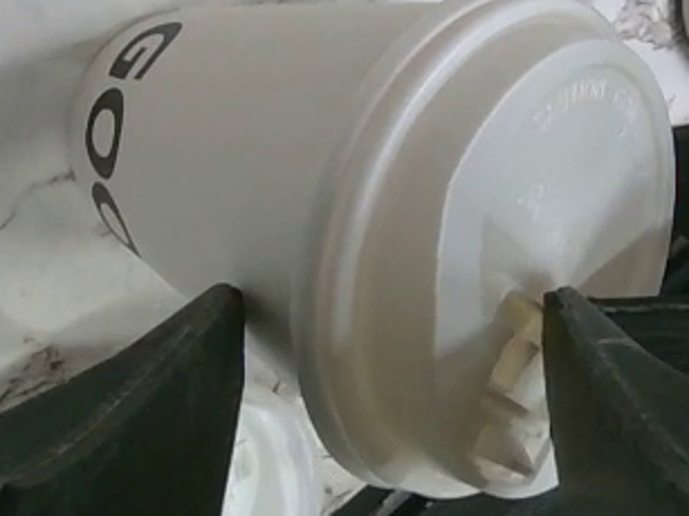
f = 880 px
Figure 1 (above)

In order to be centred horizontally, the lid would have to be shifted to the left.
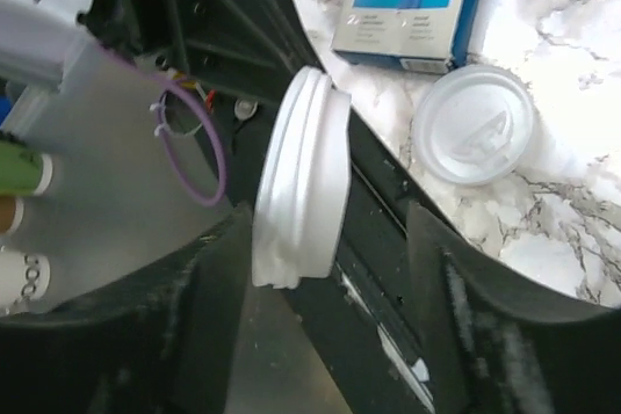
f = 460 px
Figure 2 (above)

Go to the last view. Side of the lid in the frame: right.
